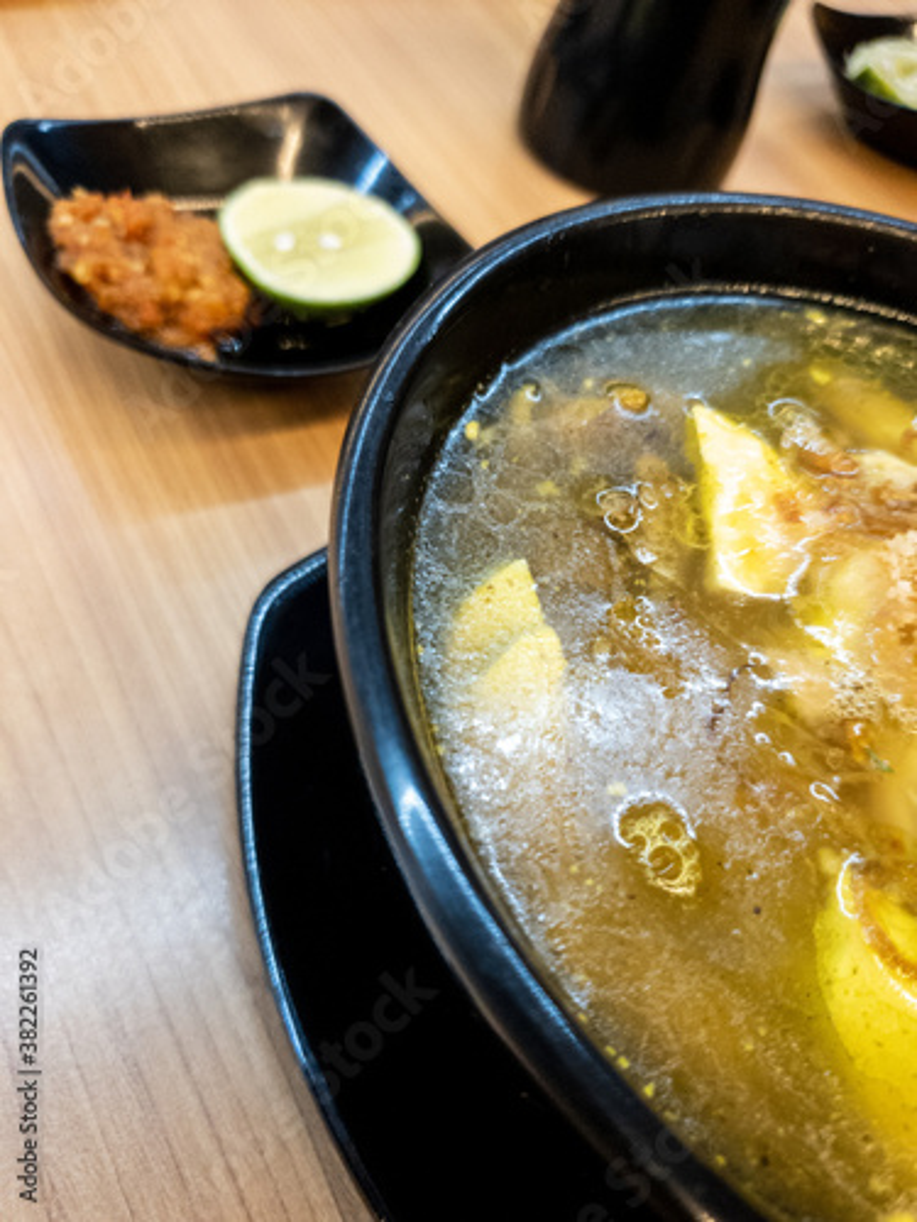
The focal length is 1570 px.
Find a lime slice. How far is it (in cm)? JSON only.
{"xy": [319, 243], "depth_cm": 29.7}
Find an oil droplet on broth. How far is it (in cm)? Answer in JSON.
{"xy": [661, 844], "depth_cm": 20.8}
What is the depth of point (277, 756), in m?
0.230
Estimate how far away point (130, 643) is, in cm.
25.0
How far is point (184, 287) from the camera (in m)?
0.280
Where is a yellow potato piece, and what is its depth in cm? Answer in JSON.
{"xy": [749, 509], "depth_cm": 23.7}
